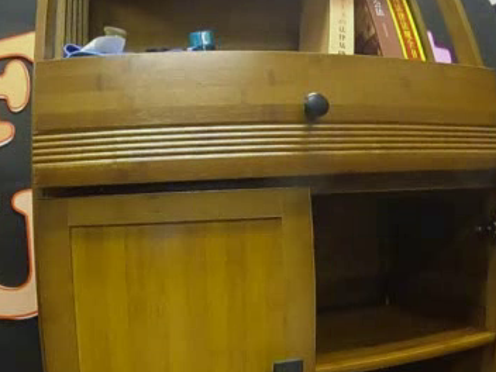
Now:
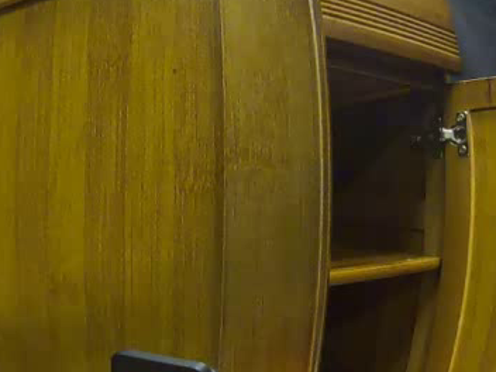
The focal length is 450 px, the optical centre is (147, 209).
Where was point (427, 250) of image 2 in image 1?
[487, 325]
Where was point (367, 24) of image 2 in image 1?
[418, 147]
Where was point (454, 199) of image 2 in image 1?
out of view
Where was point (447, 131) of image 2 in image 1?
out of view
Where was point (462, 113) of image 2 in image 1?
out of view
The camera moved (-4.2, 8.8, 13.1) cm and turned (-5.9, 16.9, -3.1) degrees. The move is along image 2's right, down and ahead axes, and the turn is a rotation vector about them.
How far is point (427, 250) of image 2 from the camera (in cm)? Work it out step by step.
Match in image 1: (487, 325)
Lens distortion: too large to triangulate
Estimated depth ≈ 46.0 cm
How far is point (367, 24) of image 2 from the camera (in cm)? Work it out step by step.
Match in image 1: (418, 147)
Lens distortion: too large to triangulate
Estimated depth ≈ 36.2 cm
